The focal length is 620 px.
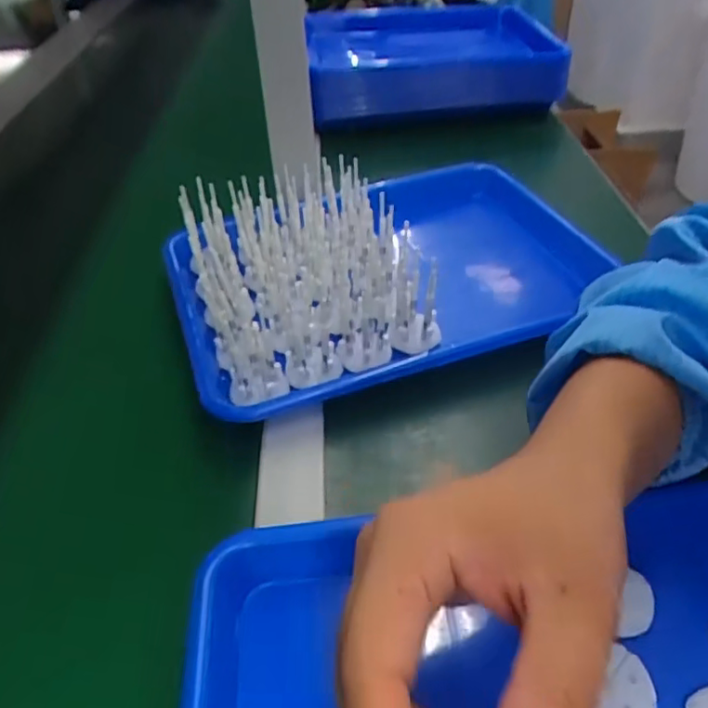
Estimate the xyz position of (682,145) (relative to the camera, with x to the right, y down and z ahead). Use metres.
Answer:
(1.097, -0.696, 2.081)

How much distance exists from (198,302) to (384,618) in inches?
13.83

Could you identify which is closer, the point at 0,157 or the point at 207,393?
the point at 207,393

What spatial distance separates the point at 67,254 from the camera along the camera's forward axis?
4.952 ft

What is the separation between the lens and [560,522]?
8.00 inches

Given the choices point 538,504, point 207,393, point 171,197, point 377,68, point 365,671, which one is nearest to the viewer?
point 365,671

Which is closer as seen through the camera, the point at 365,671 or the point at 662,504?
the point at 365,671

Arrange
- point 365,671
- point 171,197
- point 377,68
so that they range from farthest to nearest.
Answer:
point 171,197 → point 377,68 → point 365,671

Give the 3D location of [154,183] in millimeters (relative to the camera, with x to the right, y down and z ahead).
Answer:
(-425, -364, 1330)

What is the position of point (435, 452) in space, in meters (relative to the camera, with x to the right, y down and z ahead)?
(0.051, 0.063, 0.395)

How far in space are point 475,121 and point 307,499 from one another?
53.7 centimetres

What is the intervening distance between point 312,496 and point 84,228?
1295 millimetres

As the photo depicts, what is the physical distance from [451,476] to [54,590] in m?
0.618

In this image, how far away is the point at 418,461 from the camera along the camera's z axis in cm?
38.8

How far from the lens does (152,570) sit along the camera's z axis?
2.779ft

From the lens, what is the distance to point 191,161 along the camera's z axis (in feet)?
4.224

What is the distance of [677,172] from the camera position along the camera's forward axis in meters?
2.120

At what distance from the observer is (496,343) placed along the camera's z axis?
17.15 inches

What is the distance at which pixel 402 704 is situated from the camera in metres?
0.173

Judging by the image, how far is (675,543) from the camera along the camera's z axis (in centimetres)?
31.6

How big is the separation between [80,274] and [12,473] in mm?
848

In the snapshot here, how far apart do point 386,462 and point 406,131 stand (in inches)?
20.41
